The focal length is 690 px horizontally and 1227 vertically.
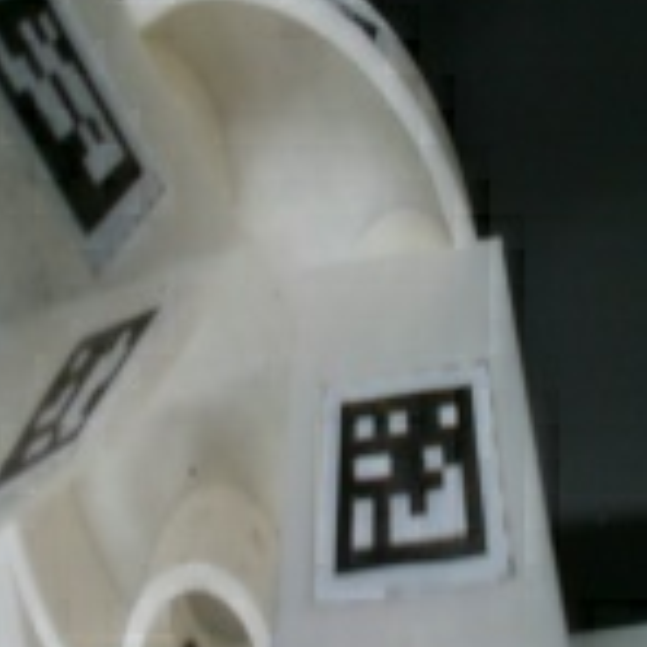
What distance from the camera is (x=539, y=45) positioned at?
14.5cm

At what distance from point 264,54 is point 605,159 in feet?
0.244

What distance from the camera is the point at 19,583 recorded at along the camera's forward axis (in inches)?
5.90

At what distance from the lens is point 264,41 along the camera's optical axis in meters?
0.139

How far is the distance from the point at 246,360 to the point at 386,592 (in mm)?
77

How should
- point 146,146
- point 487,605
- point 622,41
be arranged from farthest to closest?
point 622,41 > point 146,146 > point 487,605

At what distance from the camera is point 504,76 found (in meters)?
0.147

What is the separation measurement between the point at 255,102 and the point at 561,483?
88 mm

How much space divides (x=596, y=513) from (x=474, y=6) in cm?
7.5

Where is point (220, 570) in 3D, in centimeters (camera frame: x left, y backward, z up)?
(2.1, -14.4, -2.9)

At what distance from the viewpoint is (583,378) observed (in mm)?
157

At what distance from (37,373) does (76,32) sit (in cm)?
3.5

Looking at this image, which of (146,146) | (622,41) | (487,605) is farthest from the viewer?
(622,41)

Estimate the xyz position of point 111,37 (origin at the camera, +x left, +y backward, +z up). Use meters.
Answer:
(0.034, -0.115, 0.026)

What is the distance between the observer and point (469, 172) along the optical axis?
0.152 metres

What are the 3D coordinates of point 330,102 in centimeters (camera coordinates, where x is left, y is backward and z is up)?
(-0.1, -14.3, 2.6)

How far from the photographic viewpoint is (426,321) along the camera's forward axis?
112 mm

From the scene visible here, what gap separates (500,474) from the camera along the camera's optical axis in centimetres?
9.2

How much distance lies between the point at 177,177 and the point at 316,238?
42 mm

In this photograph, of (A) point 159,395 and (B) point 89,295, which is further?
(A) point 159,395

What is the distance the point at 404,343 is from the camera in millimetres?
110

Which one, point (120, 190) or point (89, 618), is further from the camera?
point (89, 618)

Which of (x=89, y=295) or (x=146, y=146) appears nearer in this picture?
(x=89, y=295)
